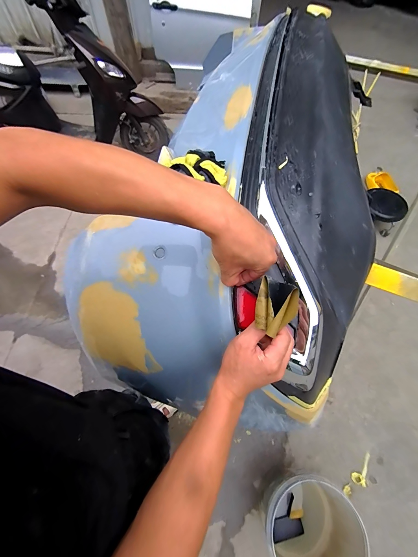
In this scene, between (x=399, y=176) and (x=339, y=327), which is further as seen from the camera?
(x=399, y=176)

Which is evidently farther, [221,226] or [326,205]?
[326,205]

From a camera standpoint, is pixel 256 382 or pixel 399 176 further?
pixel 399 176

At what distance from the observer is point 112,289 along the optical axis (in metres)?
0.42

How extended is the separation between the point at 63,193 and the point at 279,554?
140.5cm

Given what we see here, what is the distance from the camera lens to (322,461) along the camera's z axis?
104.6 centimetres

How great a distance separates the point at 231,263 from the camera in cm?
29.5

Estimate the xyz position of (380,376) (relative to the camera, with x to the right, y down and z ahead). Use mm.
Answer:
(952, 546, 1279)

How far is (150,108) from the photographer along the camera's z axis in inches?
76.09

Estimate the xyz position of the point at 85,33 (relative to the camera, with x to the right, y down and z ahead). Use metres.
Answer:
(-0.694, -1.385, 1.463)

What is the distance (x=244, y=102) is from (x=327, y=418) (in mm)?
1271

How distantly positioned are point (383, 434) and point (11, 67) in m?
2.77

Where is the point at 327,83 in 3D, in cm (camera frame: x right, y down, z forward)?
(24.1, -39.2, 49.4)

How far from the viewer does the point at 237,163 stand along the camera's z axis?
16.26 inches

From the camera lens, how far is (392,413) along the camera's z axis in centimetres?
114.9

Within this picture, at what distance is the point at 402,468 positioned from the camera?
3.611 feet

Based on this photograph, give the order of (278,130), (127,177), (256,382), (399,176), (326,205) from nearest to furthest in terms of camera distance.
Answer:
(127,177) < (256,382) < (326,205) < (278,130) < (399,176)

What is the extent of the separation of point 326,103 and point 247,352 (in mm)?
495

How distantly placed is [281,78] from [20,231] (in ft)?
5.35

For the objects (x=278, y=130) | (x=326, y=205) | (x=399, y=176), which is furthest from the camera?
(x=399, y=176)

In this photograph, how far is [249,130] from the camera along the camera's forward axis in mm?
446

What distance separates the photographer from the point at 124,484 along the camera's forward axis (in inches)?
11.76

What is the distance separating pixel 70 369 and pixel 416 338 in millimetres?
1927
